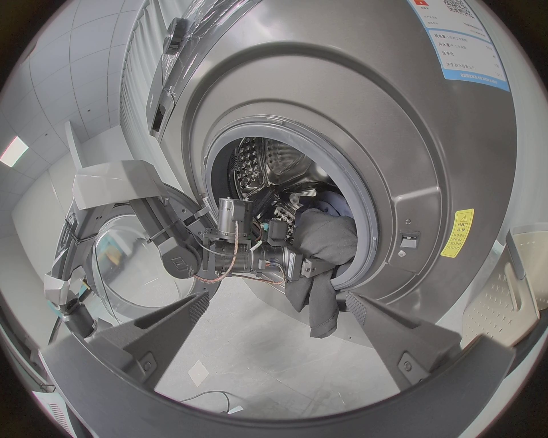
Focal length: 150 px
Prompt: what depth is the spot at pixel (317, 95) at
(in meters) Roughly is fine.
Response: It's about 0.10 meters away.

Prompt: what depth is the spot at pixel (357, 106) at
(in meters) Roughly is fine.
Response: It's about 0.09 meters away.

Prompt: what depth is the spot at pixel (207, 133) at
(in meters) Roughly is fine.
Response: It's about 0.20 meters away.

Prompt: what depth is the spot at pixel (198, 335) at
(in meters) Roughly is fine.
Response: It's about 0.55 meters away.

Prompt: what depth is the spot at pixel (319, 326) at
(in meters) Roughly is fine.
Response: It's about 0.23 meters away.

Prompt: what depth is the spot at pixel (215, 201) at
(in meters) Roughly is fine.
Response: It's about 0.31 meters away.

